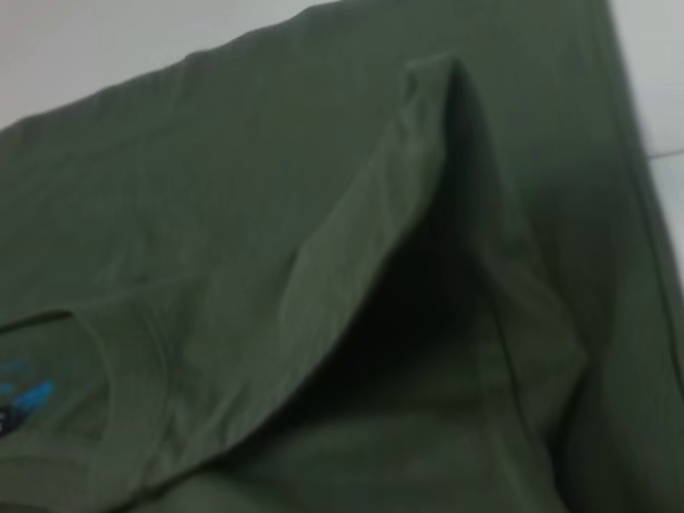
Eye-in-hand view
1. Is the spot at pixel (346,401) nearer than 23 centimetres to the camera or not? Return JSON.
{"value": false}
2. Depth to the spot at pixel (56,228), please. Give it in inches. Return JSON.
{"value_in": 19.4}
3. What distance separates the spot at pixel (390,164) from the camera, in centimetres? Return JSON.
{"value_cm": 26.2}
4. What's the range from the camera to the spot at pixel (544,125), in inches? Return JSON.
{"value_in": 14.2}
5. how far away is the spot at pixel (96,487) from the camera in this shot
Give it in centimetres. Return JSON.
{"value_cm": 34.1}
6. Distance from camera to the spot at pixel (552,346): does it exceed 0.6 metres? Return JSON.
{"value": false}
